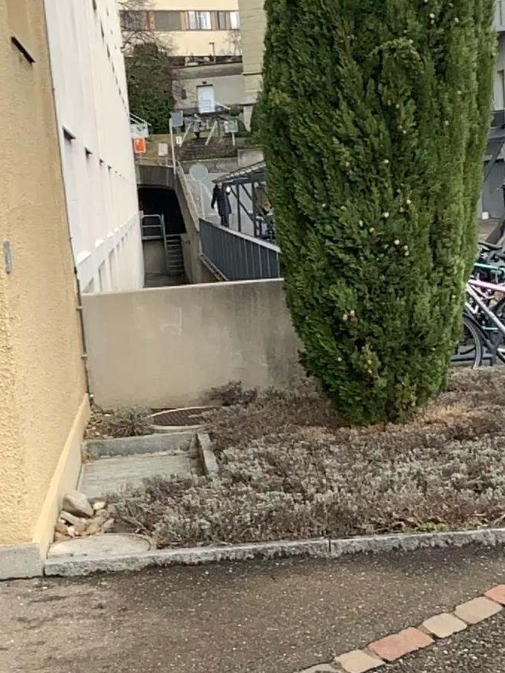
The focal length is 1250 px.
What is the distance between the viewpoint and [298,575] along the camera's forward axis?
4.76 metres

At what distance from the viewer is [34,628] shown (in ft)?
14.2

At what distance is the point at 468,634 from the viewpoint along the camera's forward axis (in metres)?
4.12

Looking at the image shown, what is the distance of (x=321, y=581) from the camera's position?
4.69 m

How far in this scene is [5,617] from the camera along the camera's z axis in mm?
4449
